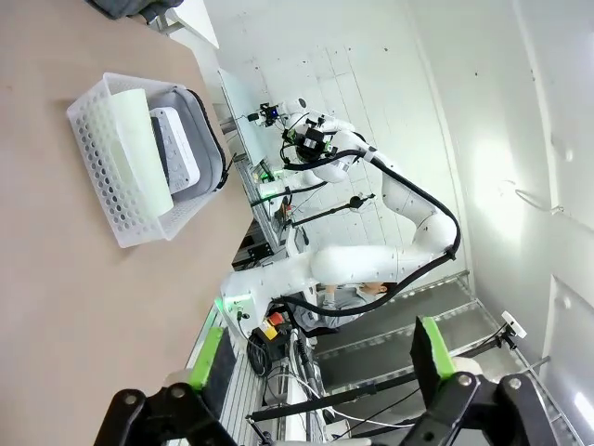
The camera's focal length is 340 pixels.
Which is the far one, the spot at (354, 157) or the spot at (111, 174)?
The spot at (354, 157).
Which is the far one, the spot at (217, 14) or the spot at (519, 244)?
The spot at (217, 14).
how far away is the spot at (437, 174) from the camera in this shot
Approximately 3.6 m.
